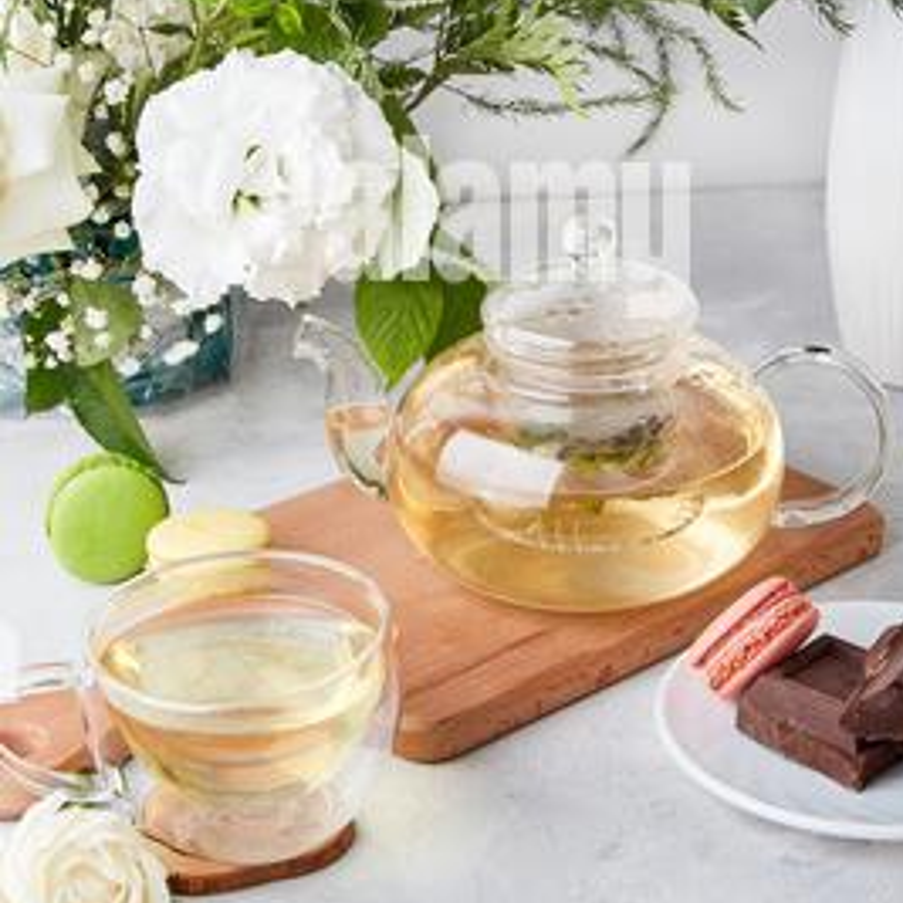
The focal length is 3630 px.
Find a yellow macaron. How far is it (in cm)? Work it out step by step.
Location: (204, 536)
Edge pixels: (150, 546), (268, 529)
Size in the image = √((268 - 150)² + (546 - 529)²) = 119 px
Actual size ≈ 4.3 cm
Depth = focal length · actual size / size in the image = 3630 · 4.3 / 119 = 131.2 cm
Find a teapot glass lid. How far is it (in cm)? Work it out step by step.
Location: (590, 306)
Edge pixels: (485, 312), (695, 299)
Size in the image = √((695 - 485)² + (312 - 299)²) = 210 px
Actual size ≈ 7.5 cm
Depth = focal length · actual size / size in the image = 3630 · 7.5 / 210 = 129.6 cm
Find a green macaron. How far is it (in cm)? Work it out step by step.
Location: (106, 515)
Edge pixels: (82, 580), (123, 458)
Size in the image = √((123 - 82)² + (580 - 458)²) = 129 px
Actual size ≈ 4.6 cm
Depth = focal length · actual size / size in the image = 3630 · 4.6 / 129 = 129.4 cm
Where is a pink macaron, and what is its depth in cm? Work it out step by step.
Location: (752, 637)
Edge pixels: (701, 674), (803, 593)
Size in the image = √((803 - 701)² + (674 - 593)²) = 130 px
Actual size ≈ 4.3 cm
Depth = focal length · actual size / size in the image = 3630 · 4.3 / 130 = 120.1 cm
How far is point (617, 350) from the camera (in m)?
1.277
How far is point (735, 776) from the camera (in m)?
1.178
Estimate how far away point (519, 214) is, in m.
1.703
